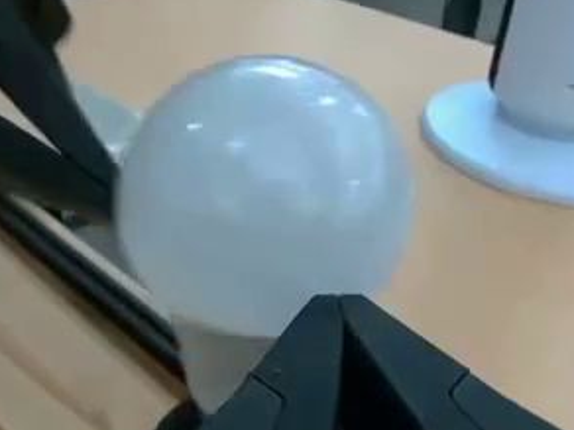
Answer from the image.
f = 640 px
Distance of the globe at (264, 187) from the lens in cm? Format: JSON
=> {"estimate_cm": 13.9}
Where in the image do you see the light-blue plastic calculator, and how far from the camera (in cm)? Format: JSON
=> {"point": null, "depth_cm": null}
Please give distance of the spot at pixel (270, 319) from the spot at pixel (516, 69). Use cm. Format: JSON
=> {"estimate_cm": 63.2}
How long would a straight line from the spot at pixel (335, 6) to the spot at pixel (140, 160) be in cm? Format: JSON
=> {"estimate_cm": 112.0}
